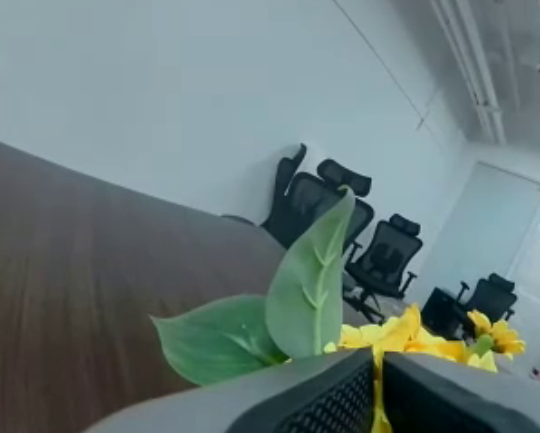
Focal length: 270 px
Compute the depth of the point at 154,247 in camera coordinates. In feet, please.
1.4
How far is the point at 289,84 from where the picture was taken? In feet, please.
5.6
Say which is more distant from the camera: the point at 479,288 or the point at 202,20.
point at 479,288
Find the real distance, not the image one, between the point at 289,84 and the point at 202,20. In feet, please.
2.1
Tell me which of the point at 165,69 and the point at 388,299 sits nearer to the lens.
point at 165,69
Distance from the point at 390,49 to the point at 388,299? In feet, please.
8.9
